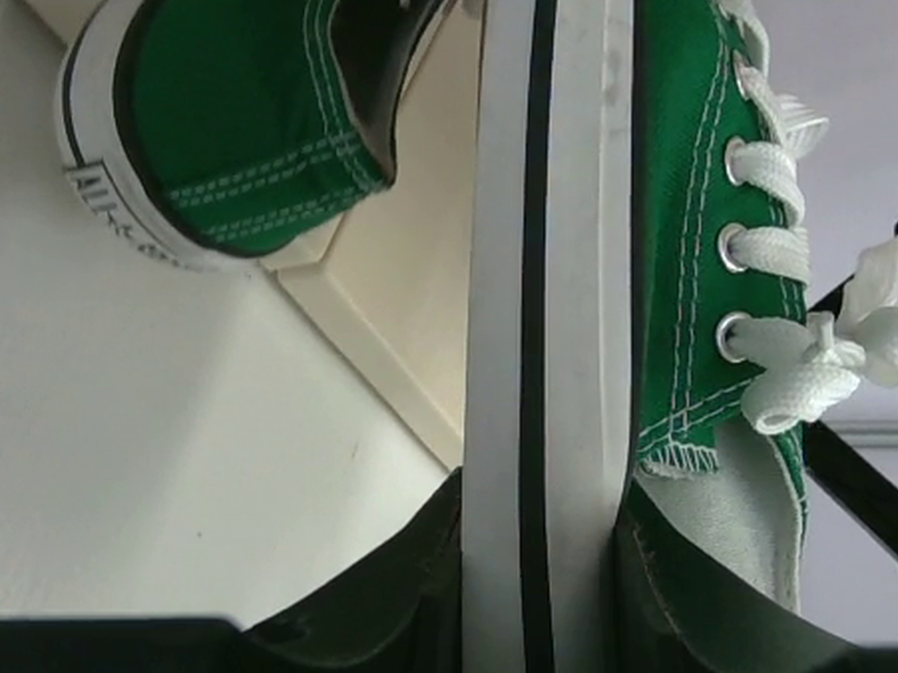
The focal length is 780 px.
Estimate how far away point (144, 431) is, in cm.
23.3
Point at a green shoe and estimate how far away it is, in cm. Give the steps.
Location: (224, 106)
Opposite edges: (92, 20), (393, 121)
Apparent size = √((393 - 92)² + (121 - 20)²) = 317 px
True size ≈ 7.2 cm
Distance = focal length × true size / apparent size = 780 × 7.2 / 317 = 17.7 cm
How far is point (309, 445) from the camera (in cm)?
29.9
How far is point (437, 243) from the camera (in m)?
0.34
